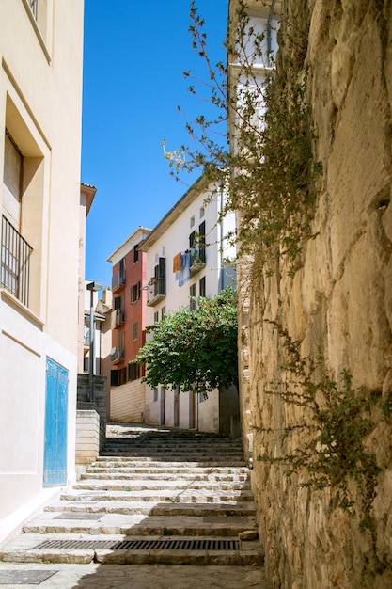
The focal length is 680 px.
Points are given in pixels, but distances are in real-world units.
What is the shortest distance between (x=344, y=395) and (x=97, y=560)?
244 inches

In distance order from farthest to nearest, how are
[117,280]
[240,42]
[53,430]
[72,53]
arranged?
[117,280] > [72,53] > [53,430] > [240,42]

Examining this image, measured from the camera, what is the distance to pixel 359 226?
2.40 metres

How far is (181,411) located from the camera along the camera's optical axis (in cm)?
3281

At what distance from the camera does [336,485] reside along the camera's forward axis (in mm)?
2512

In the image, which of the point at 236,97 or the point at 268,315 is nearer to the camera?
the point at 236,97

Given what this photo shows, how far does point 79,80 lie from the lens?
14742mm

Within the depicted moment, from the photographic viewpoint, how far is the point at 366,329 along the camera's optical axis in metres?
2.27

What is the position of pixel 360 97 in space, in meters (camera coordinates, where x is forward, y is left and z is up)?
(2.43, -0.58, 0.70)

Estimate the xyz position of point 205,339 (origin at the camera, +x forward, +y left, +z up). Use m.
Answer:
(24.33, -0.33, -1.59)

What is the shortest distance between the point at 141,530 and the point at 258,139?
21.9 feet

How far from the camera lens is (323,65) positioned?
10.3 ft

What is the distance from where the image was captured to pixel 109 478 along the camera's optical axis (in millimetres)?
14344

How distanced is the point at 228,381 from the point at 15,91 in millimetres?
16302

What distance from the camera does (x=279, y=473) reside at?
4699mm

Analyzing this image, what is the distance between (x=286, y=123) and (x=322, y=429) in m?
1.68

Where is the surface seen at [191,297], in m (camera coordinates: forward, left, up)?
(28.14, 0.19, -0.14)

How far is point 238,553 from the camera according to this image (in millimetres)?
7602

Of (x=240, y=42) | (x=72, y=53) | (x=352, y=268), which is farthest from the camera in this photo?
(x=72, y=53)

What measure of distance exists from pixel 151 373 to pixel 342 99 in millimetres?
22695

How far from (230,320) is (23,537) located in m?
16.2

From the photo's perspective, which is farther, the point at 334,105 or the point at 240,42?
the point at 240,42
